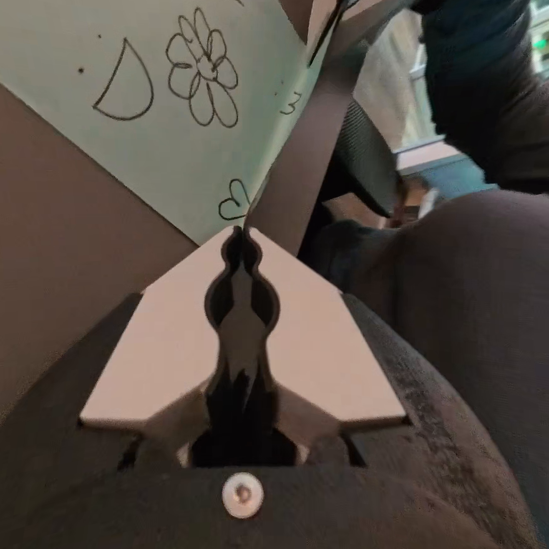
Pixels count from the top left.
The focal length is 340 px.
Between pixel <106, 333> and the pale green paper sheet at <62, 8>, which is nearer the lens?
=> Pixel <106, 333>.
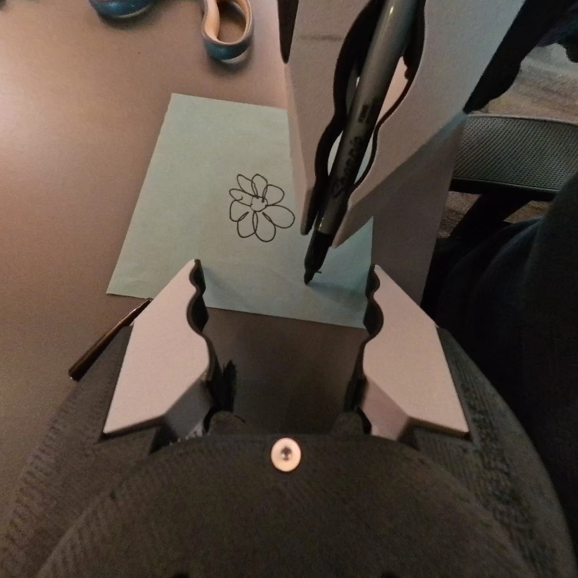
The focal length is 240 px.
Between pixel <392, 412> and pixel <13, 171>, which is nearer the lens?
=> Pixel <392, 412>.
